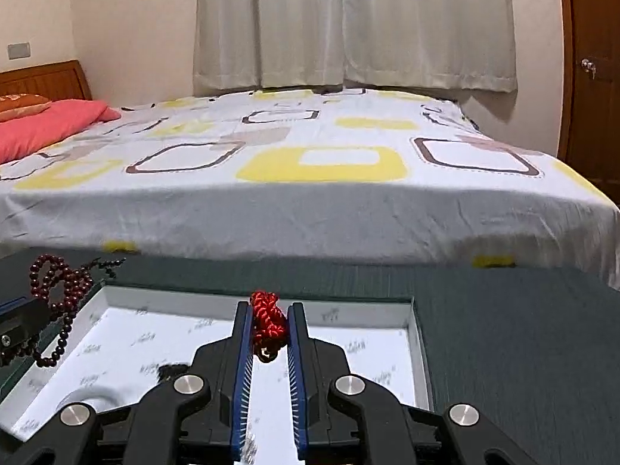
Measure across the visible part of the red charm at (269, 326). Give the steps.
Actual size: about 2.4 cm
Opposite edges: (268, 292), (270, 361)
Size in the image = sqrt((270 - 268)^2 + (361 - 292)^2) = 69 px
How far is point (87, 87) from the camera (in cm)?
207.6
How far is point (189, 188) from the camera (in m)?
0.549
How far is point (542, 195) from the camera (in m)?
0.412
